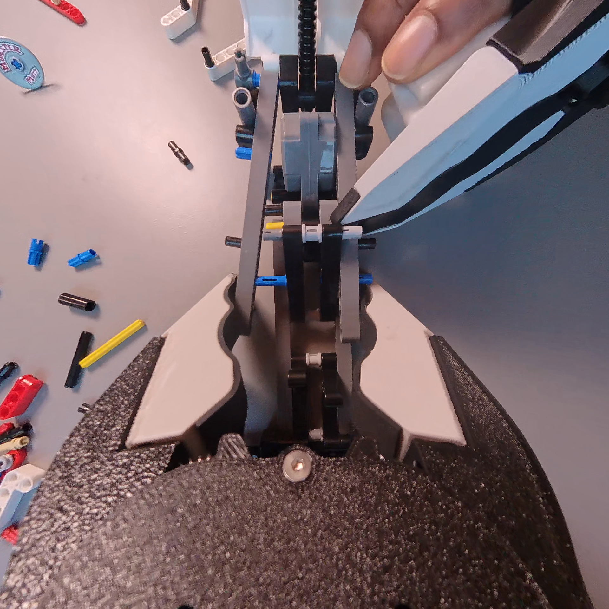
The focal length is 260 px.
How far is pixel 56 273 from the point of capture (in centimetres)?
15.3

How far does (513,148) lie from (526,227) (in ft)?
0.234

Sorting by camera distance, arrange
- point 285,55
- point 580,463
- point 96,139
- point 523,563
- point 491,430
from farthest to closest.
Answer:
1. point 96,139
2. point 580,463
3. point 285,55
4. point 491,430
5. point 523,563

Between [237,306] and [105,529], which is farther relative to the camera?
[237,306]

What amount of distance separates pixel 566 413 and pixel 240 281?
191mm

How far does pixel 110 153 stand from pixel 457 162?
19.8cm

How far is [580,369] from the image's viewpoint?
146 mm

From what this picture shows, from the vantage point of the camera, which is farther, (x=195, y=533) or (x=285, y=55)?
(x=285, y=55)

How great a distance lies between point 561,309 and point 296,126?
0.178 meters

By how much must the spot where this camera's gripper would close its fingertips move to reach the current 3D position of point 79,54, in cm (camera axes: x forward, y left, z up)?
(2.0, 15.3, 15.5)

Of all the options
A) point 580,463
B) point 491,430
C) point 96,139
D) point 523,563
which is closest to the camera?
point 523,563

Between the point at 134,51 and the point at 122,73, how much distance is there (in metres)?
0.018

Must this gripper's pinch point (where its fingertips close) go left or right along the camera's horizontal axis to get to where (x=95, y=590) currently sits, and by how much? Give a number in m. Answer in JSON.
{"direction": "left", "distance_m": 0.031}

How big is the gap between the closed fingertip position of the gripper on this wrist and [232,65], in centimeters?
15.2

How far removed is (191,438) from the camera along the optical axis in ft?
0.201

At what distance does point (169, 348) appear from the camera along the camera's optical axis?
3.39 inches

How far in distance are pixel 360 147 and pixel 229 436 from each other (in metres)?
0.123

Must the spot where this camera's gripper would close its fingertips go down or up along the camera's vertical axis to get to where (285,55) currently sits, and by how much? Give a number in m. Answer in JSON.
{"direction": "up", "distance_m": 0.089}

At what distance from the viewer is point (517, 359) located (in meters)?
0.147

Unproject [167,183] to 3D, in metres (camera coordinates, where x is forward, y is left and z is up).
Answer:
(0.162, 0.087, 0.076)

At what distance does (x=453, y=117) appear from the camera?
0.076 m

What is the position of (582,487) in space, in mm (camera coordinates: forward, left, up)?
(138, -149, -98)

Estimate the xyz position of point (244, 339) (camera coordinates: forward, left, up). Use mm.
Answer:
(149, 35, -20)

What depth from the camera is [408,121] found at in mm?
92

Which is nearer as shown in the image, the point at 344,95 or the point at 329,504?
the point at 329,504

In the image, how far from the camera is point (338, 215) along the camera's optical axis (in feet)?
0.341

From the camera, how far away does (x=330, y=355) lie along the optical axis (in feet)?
0.422
